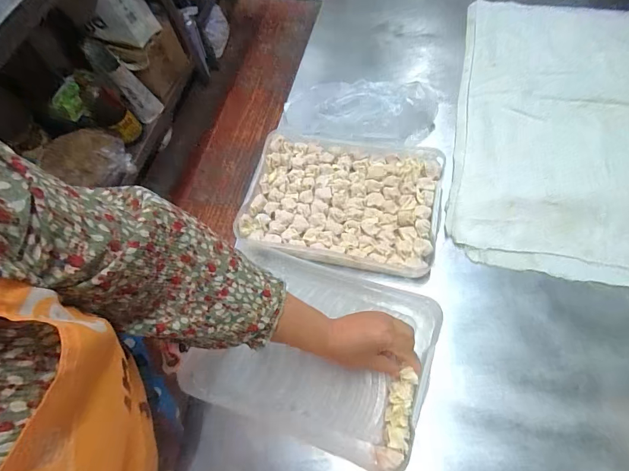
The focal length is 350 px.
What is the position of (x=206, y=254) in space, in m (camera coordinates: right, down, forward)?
(-0.100, 0.018, 0.341)

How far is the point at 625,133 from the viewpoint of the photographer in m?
0.52

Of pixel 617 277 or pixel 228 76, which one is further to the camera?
pixel 228 76

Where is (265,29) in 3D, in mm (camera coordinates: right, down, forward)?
(-260, -1109, 1937)

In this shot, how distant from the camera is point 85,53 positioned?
4.136 ft

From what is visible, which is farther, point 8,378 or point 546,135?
point 546,135

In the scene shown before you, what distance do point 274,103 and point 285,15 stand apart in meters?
0.63

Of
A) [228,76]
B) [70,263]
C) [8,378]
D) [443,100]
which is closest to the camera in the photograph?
[8,378]

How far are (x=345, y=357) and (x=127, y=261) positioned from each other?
25.5 cm

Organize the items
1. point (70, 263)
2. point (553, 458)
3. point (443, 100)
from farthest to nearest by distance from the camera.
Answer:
1. point (443, 100)
2. point (553, 458)
3. point (70, 263)

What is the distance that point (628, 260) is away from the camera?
1.541 feet

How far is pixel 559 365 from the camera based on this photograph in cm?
43.4

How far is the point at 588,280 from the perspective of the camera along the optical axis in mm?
473

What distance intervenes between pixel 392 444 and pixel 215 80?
195.3 cm

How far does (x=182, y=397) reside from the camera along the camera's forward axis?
1.506 ft

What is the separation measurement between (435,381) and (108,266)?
39.7 cm

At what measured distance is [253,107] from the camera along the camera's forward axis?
1725mm

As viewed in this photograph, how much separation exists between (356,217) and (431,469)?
13.62 inches

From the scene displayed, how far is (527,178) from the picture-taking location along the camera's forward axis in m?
0.53

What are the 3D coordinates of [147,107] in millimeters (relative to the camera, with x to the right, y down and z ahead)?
(-635, -493, 1413)

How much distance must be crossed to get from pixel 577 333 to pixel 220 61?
1.92 m

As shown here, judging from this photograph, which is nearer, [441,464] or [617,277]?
[441,464]

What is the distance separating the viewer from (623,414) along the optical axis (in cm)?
40.2
